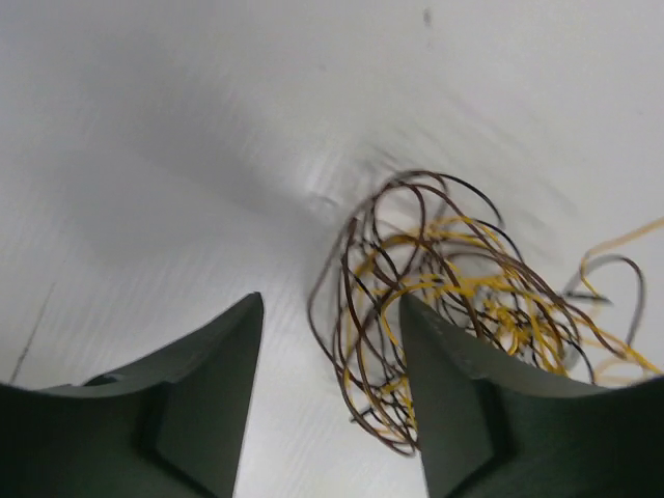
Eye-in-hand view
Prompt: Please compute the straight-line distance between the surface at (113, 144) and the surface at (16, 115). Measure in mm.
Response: 33mm.

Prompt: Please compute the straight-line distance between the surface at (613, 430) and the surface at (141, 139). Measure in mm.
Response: 171mm.

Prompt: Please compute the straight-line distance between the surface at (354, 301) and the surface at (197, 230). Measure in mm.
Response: 80mm.

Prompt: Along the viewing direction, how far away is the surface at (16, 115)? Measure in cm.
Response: 14.8cm.

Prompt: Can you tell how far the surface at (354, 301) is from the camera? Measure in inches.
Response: 7.9in.

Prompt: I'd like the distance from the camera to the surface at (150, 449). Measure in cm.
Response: 6.2cm.

